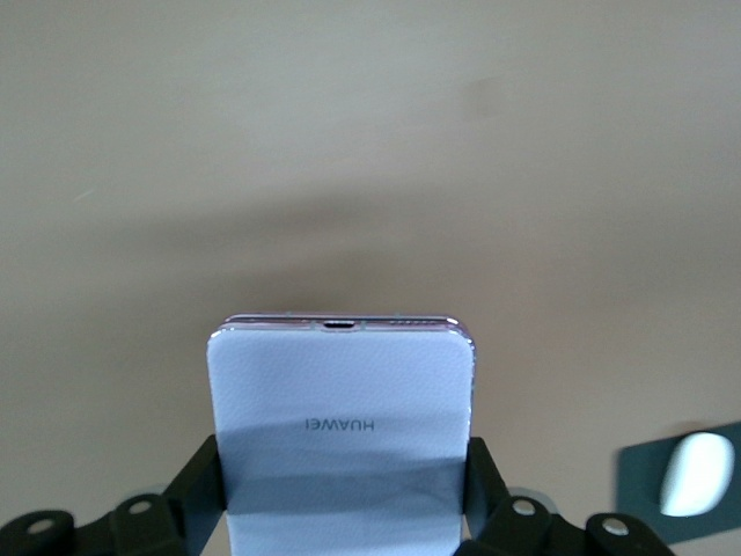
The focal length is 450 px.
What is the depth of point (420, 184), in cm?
37.5
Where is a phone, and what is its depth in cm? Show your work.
Pixel: (343, 410)
Edge pixels: (217, 434), (469, 434)
Size in pixels = 469 − 217 = 252 px
Physical size ≈ 7.4 cm
Depth = focal length × physical size / size in pixels = 450 × 7.4 / 252 = 13.2 cm
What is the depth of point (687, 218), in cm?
41.9
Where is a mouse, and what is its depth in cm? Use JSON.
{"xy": [698, 475], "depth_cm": 49.4}
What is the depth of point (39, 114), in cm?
32.1
